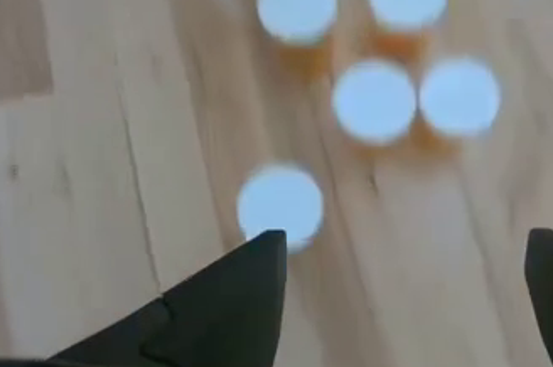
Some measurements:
<question>Along the direction of approach, how far does the round white cap seen at (461, 86) lie ahead of the tips? Tell me briefly.</question>
<answer>Around 19.9 centimeters forward.</answer>
<question>how far is the round white cap seen at (461, 86) off the gripper centerline, left or right? Tell me briefly.</question>
<answer>I'd say 4.7 centimeters to the right.</answer>
